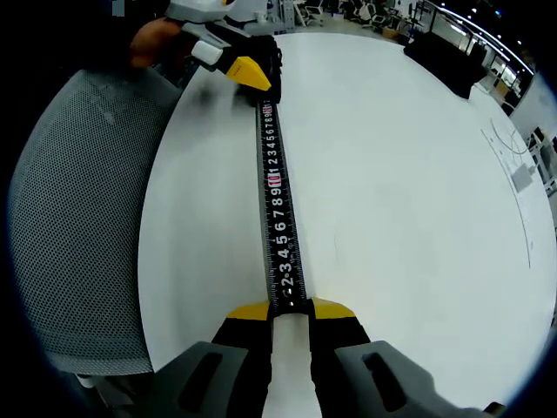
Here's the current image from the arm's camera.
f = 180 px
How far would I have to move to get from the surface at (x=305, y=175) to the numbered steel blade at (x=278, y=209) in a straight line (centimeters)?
They're about 4.4 centimeters apart.

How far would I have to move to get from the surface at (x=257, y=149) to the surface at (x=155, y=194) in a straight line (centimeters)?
They're about 12.6 centimeters apart.

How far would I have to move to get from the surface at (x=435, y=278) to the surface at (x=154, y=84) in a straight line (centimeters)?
They're about 47.0 centimeters apart.

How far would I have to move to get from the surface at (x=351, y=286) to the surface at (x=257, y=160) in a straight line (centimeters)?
They're about 13.6 centimeters apart.

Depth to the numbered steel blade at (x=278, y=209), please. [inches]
The depth is 5.4 inches.

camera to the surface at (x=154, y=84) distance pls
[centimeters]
Roughly 20.2 centimeters from the viewpoint.

